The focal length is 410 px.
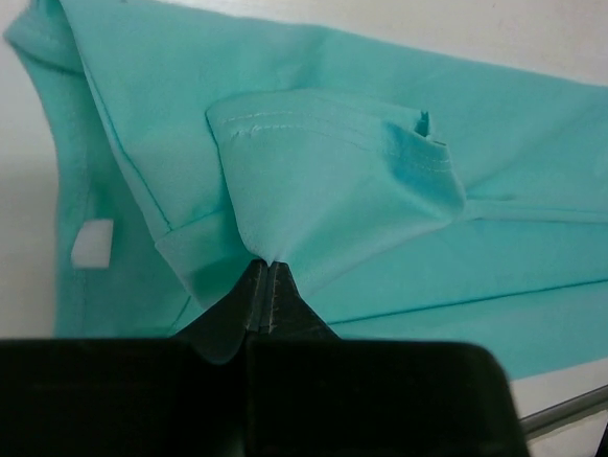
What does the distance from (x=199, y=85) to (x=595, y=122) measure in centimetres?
29.8

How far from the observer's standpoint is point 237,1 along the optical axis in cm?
18.3

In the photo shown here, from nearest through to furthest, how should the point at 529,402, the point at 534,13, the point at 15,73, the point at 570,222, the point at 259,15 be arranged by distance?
the point at 15,73 < the point at 259,15 < the point at 534,13 < the point at 570,222 < the point at 529,402

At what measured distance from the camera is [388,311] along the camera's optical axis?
0.288 meters

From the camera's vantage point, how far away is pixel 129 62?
169 mm

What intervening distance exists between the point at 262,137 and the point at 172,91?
1.83 inches

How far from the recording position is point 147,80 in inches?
6.89

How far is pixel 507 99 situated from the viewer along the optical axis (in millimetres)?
271

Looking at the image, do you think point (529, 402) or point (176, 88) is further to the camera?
point (529, 402)

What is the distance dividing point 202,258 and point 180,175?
0.040 metres

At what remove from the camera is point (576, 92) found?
296 millimetres

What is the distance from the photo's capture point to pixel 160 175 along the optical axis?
182 millimetres

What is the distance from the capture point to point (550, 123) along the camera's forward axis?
0.965ft

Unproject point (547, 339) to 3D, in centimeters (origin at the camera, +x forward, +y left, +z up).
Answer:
(37.6, -21.8, -9.9)

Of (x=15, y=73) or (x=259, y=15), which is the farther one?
(x=259, y=15)

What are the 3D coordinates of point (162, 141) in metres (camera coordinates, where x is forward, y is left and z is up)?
(0.182, 0.064, 0.039)

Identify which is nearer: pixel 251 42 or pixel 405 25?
pixel 251 42

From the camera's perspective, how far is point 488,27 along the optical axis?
0.248m

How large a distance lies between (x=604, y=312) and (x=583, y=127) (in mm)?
195

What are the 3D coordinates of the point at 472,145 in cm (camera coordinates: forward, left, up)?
(26.7, -10.8, 5.3)

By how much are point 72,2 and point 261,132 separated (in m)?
0.093

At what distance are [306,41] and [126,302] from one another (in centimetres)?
16.0

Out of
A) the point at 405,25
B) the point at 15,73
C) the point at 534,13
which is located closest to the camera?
the point at 15,73
